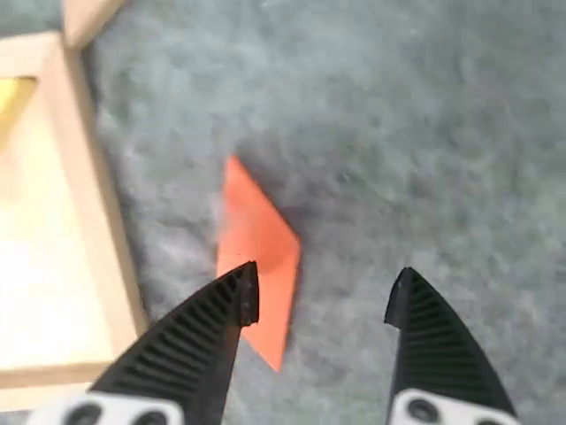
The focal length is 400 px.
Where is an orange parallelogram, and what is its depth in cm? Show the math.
Position in the image: (256, 252)
Endpoints: (217, 259), (297, 267)
Size in pixels = √((297 − 217)² + (267 − 259)²) = 80 px
Real size ≈ 2.8 cm
Depth = focal length × real size ÷ size in pixels = 400 × 2.8 ÷ 80 = 14.0 cm
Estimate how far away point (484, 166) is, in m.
0.126
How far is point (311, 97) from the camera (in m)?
0.122
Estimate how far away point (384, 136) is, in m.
0.125
